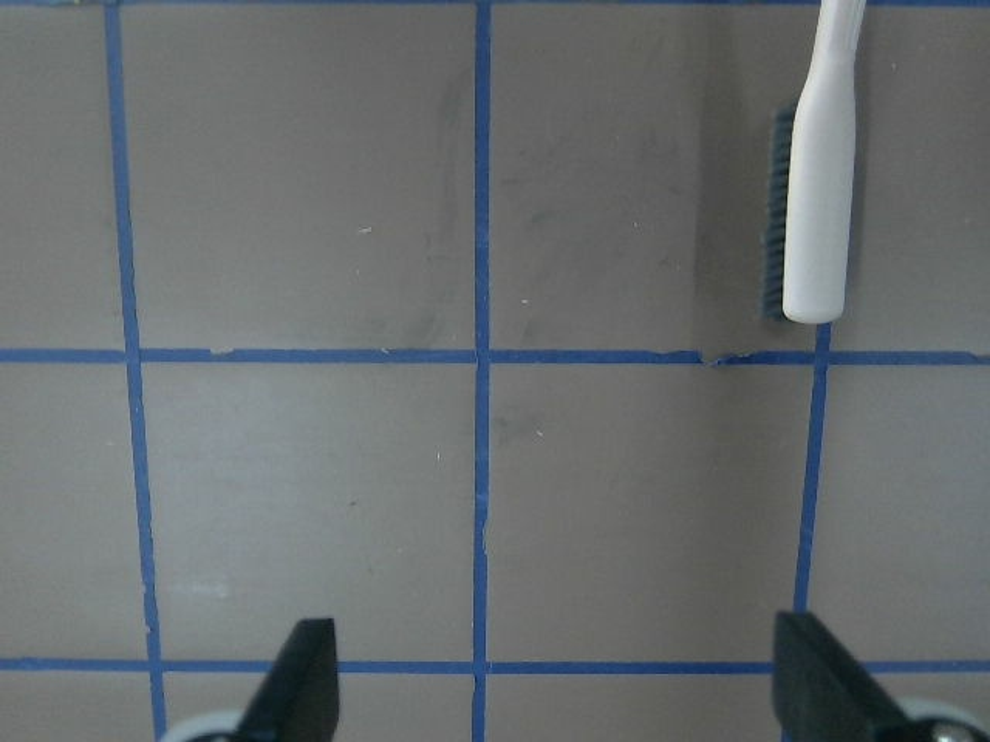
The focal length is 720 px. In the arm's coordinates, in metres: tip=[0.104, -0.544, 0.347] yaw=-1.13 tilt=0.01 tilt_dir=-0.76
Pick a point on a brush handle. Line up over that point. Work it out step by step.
Brush handle: pixel (823, 139)
Going straight down, the gripper lands at: (514, 406)
Offset right in the picture ≈ 0.186 m
Offset up in the picture ≈ 0.164 m
Picture right, in the arm's axes = (cos(yaw), sin(yaw)) = (cos(-1.13), sin(-1.13)) = (0.427, -0.904)
Picture up, in the arm's axes = (-sin(yaw), cos(yaw)) = (0.904, 0.427)
Move = offset right × picture right + offset up × picture up = 0.186 × (0.427, -0.904) + 0.164 × (0.904, 0.427) = (0.228, -0.098) m
New position = tip + move = (0.104, -0.544) + (0.228, -0.098) = (0.332, -0.642) m
Length of the move = √(0.228² + (-0.098)²) = 0.248 m
Already lined up (within 0.02 m)? 0.248 ≥ 0.02, so no
